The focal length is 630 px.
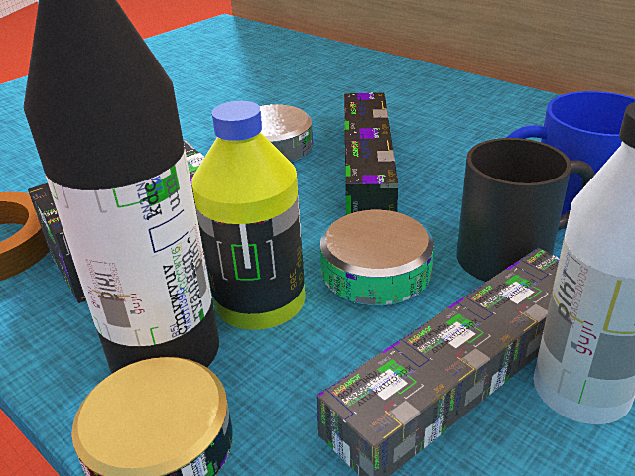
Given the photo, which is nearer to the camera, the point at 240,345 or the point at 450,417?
the point at 450,417

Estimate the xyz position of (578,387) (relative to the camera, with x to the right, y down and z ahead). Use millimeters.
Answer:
(149, 85, 359)

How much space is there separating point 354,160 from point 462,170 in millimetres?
123

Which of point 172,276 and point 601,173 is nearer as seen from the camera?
point 601,173

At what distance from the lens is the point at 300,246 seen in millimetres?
442

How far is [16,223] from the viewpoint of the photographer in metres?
0.58

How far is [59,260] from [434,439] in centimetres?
31.0

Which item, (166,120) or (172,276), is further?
(172,276)

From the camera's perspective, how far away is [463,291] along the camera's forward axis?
0.47m

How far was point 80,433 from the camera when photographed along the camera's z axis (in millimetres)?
338

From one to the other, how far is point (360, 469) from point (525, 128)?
1.032 ft

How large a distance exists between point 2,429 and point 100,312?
43.21 inches

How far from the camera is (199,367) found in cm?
37.4

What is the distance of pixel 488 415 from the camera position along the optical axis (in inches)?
14.95

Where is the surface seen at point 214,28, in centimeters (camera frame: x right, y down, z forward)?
(-17.0, -34.8, 104.7)

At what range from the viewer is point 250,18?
1.12 m

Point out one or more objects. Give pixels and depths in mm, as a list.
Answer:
- mug (512,208): 438 mm
- box (438,370): 362 mm
- can (155,421): 342 mm

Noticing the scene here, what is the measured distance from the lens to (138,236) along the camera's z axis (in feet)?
1.12
